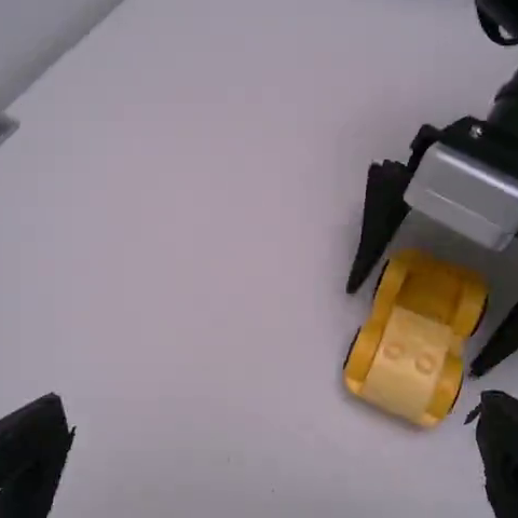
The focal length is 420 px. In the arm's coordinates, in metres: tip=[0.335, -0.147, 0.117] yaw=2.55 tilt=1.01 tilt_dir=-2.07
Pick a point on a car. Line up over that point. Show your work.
Car: at (416, 336)
Spot straight below the gripper: (315, 473)
Gap right in the picture ≈ 0.057 m
Gap up in the picture ≈ 0.060 m
Picture right, in the arm's axes = (cos(yaw), sin(yaw)) = (cos(2.55), sin(2.55)) = (-0.830, 0.558)
Picture up, in the arm's axes = (-sin(yaw), cos(yaw)) = (-0.558, -0.830)
Move = gap right × picture right + gap up × picture up = 0.057 × (-0.830, 0.558) + 0.060 × (-0.558, -0.830) = (-0.081, -0.018) m
New position = tip + move = (0.335, -0.147) + (-0.081, -0.018) = (0.254, -0.165) m
Distance to move = √((-0.081)² + (-0.018)²) = 0.083 m
Lined up before the move (within 0.02 m)? 0.083 ≥ 0.02, so no
